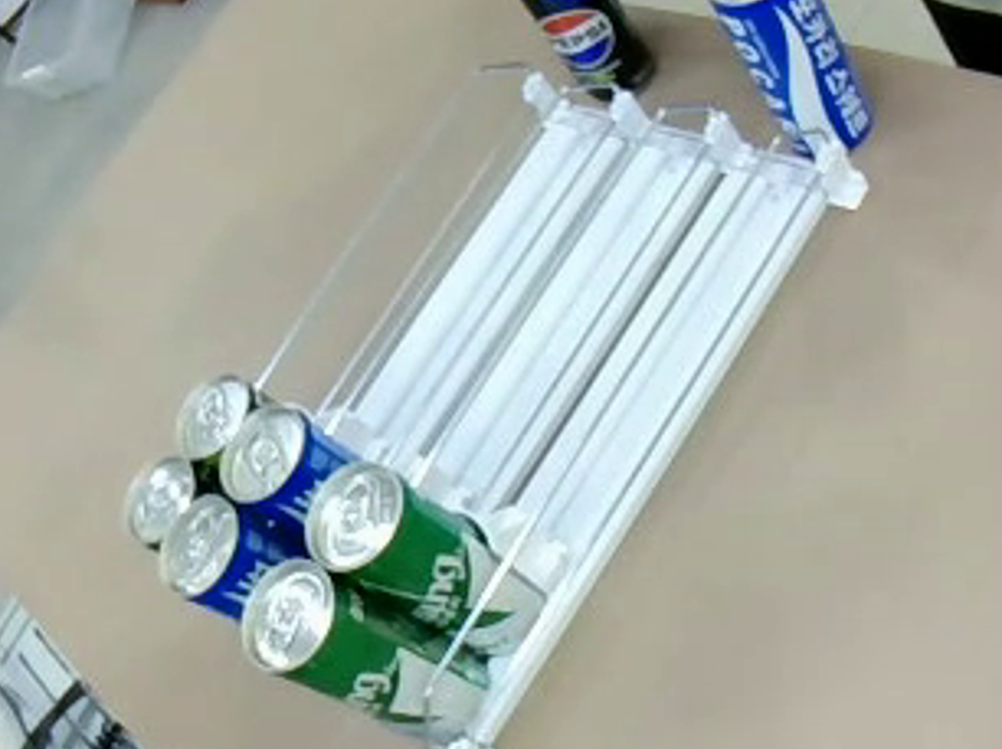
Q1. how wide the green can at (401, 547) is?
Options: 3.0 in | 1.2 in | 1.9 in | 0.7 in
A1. 1.9 in

